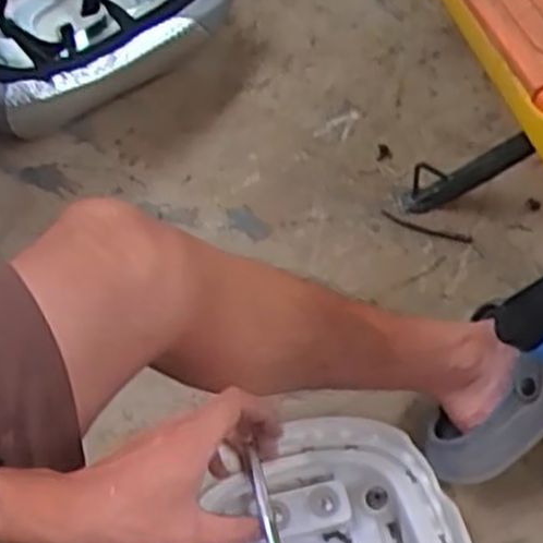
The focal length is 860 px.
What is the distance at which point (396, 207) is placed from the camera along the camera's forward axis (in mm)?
940

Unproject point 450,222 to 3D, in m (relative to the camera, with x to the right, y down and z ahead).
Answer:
(0.193, -0.052, 0.926)

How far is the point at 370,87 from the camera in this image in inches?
39.86

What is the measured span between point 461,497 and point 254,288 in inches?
12.21

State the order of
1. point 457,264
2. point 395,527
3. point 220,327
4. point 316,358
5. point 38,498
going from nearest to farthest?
point 38,498
point 220,327
point 316,358
point 395,527
point 457,264

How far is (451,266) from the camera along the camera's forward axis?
912mm

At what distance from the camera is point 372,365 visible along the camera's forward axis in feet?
2.413

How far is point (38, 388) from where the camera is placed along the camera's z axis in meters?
0.554

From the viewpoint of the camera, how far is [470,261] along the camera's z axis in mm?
920

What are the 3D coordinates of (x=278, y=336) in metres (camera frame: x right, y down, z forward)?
(0.006, 0.051, 0.678)

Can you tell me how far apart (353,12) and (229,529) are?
75.2cm

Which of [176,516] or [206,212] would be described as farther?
[206,212]

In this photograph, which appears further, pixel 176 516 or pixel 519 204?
pixel 519 204

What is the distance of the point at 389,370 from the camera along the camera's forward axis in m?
0.741

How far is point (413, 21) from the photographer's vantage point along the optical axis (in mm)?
1030

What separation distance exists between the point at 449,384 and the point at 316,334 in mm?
148

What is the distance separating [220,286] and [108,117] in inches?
15.81

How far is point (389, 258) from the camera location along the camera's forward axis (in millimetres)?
919

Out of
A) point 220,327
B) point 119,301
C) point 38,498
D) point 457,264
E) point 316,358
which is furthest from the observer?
point 457,264

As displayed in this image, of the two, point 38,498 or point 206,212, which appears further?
point 206,212

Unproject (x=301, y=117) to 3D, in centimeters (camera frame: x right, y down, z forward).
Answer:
(3.4, -17.7, 98.4)

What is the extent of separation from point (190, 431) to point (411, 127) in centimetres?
58.9

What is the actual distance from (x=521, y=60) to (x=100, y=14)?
45.3cm
